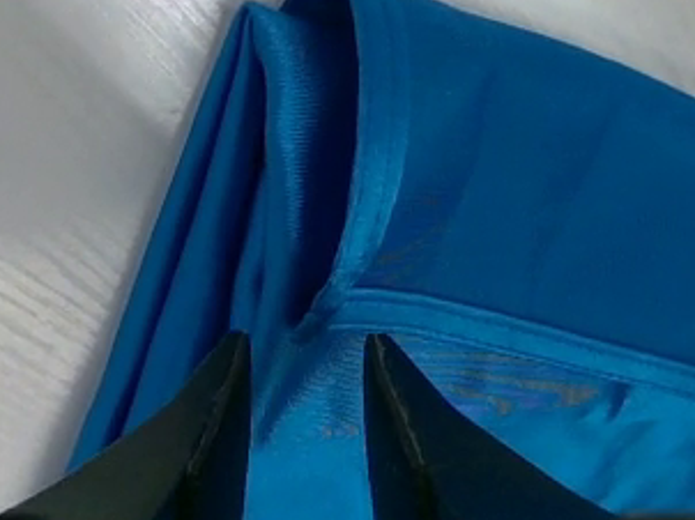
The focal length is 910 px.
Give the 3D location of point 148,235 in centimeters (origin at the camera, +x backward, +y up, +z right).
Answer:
(-17.6, 0.5, -3.9)

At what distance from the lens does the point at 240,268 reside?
0.170 meters

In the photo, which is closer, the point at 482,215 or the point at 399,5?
the point at 399,5

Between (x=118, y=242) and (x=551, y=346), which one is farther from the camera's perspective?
(x=551, y=346)

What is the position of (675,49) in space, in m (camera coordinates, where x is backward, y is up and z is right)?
(-0.202, 0.047, 0.073)

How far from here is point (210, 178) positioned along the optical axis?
0.547ft

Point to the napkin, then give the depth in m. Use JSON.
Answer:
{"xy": [620, 219], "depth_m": 0.195}

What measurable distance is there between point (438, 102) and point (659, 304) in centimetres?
8.0

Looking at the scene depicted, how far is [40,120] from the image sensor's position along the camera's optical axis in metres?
0.159

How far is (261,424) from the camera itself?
0.605ft

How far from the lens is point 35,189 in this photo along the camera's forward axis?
0.538ft

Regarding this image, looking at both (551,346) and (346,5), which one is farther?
(551,346)

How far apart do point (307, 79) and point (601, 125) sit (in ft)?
0.220

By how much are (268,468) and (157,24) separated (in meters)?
0.095

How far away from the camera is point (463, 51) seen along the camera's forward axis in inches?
6.47

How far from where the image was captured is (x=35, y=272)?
17.0 cm

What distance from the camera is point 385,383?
0.397 ft
